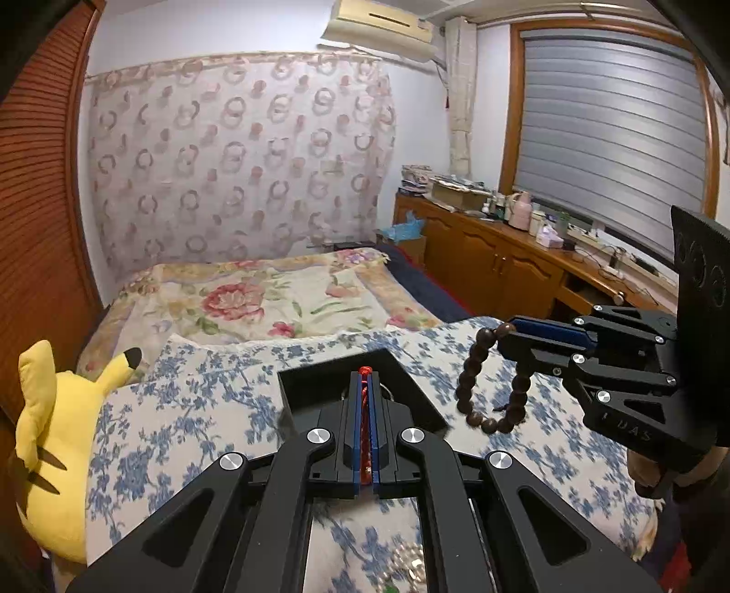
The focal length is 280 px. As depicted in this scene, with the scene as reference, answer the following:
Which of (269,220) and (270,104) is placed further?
(269,220)

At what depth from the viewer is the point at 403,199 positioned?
7.015 feet

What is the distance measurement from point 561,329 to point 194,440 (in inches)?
13.55

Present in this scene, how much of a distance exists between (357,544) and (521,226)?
1764mm

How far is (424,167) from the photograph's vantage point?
216.2cm

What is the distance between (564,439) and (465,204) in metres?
1.655

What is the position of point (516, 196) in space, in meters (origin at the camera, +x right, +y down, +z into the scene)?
(0.941, -0.710, 1.459)

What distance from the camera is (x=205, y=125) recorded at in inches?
52.10

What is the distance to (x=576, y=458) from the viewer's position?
239 mm

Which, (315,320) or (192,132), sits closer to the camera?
(315,320)

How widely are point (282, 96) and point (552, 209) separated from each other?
1.958 meters

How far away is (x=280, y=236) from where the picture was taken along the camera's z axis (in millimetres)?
1985

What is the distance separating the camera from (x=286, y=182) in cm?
179.5

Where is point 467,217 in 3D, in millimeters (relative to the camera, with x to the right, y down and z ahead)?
(646, -584, 1611)

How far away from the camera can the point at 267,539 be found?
4.1 cm

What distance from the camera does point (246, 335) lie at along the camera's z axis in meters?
0.835

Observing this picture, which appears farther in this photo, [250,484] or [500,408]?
[500,408]

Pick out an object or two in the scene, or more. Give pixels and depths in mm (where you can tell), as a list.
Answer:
- yellow plush toy (50, 438)
- open black box (315, 390): 302 mm
- blue floral cloth (183, 411): 268 mm
- floral bedspread (256, 301): 1016 mm
- red cord bracelet (364, 402)
